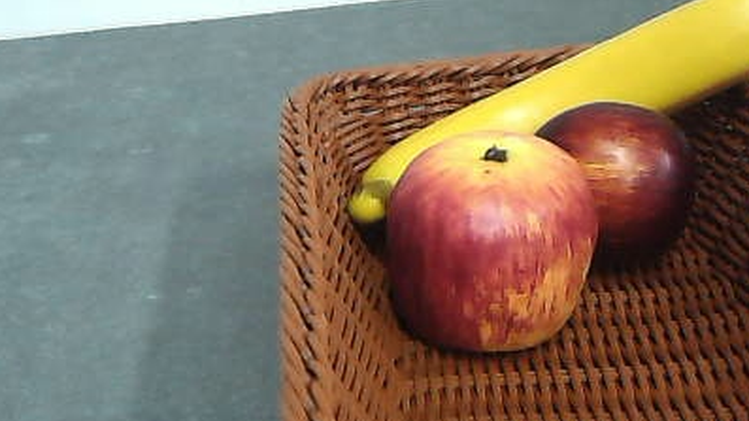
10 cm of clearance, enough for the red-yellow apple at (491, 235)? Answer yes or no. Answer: yes
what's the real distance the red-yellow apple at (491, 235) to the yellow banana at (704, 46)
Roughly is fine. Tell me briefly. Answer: Best guess: 14 cm.
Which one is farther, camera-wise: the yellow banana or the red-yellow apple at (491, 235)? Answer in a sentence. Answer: That's the yellow banana.
